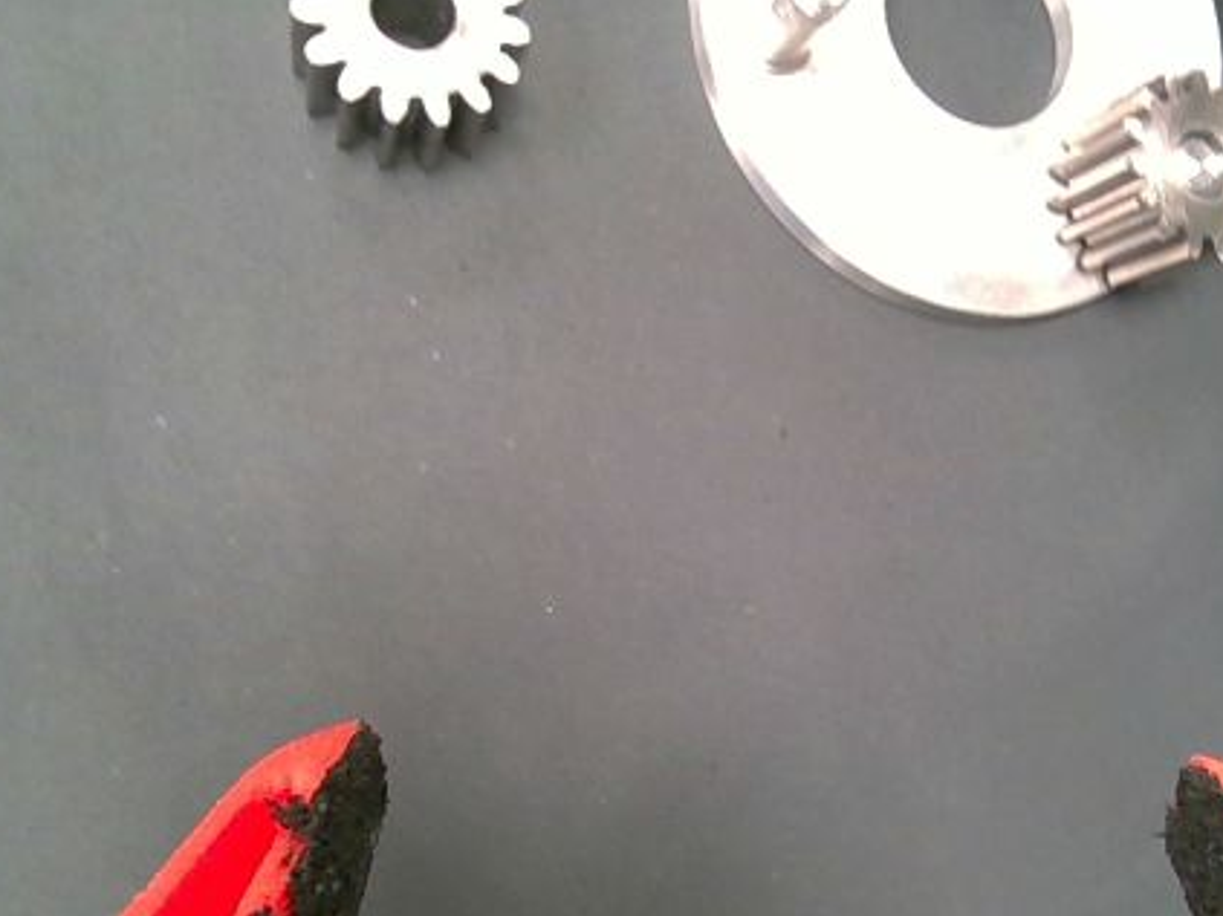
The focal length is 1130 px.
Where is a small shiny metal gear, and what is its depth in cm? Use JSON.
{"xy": [440, 47], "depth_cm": 20.2}
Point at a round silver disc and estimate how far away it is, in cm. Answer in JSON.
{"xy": [923, 200], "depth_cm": 24.8}
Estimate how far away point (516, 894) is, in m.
0.216
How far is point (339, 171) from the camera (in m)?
0.214
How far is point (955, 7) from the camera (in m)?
0.261
